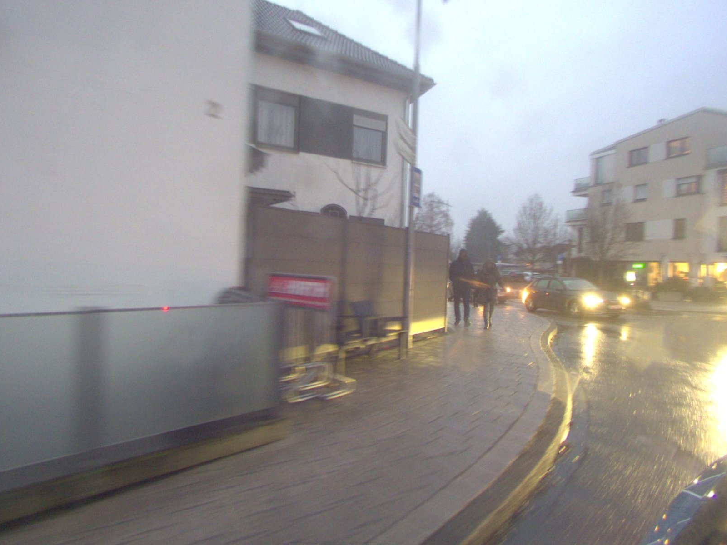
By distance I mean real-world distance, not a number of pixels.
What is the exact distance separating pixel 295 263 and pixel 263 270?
548 mm

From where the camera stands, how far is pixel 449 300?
9590mm

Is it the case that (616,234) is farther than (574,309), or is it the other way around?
(616,234)

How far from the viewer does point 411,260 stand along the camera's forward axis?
7.49m

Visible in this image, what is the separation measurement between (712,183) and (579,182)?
1251cm

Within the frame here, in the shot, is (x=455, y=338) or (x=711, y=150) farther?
(x=711, y=150)

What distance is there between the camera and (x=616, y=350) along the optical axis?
30.0ft

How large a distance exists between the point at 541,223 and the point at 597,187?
20.3 ft

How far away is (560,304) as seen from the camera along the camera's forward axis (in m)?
17.4

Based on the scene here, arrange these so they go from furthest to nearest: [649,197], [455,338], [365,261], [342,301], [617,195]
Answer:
1. [617,195]
2. [649,197]
3. [455,338]
4. [365,261]
5. [342,301]

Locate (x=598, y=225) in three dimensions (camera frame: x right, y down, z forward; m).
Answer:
(17.90, -3.48, 35.79)

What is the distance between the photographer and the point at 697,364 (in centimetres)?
787

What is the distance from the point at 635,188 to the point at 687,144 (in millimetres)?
4806

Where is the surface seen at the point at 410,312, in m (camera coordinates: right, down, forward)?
(0.76, 0.64, 7.50)

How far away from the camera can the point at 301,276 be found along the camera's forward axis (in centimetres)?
483

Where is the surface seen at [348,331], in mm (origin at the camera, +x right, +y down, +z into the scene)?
(-216, 778, 6182)

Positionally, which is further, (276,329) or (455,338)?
(455,338)

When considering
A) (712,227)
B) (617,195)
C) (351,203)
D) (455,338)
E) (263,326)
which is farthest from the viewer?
(617,195)

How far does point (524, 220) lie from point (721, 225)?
13513mm

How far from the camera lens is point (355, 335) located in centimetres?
683

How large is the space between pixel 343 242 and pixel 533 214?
39119 millimetres

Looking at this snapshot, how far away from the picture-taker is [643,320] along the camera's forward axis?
15281 mm

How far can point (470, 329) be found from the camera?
9805mm
